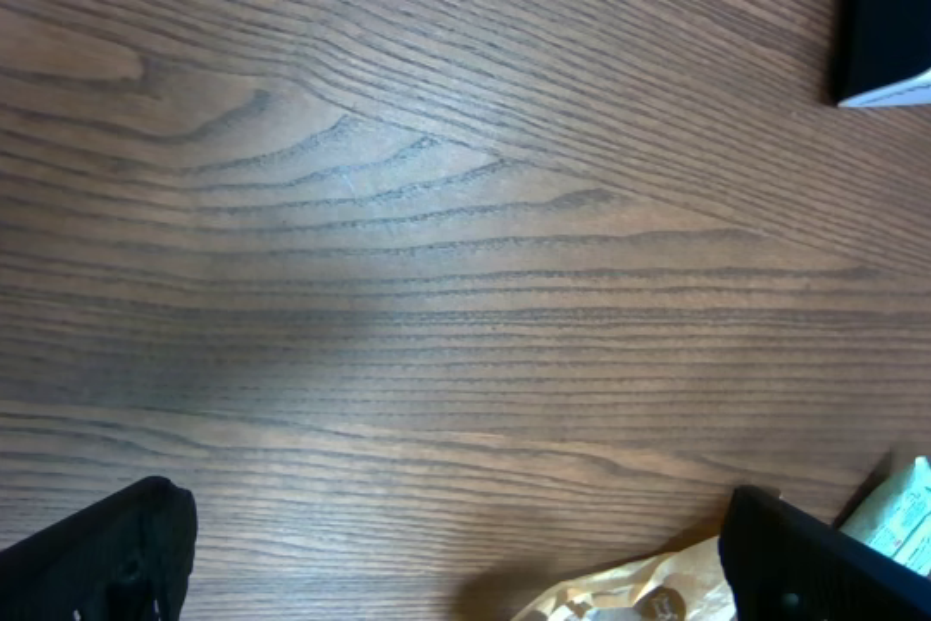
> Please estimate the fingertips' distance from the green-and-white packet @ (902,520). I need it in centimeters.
38.8
